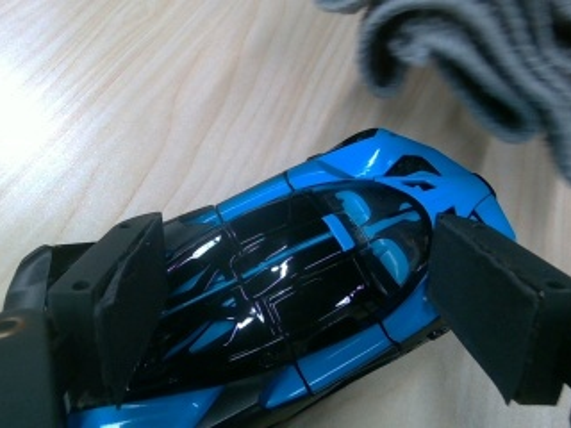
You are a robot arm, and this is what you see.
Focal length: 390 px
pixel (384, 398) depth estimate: 4.7 inches
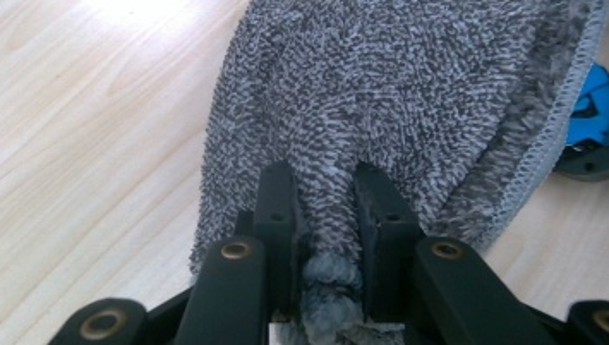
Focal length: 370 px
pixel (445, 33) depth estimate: 4.6 inches
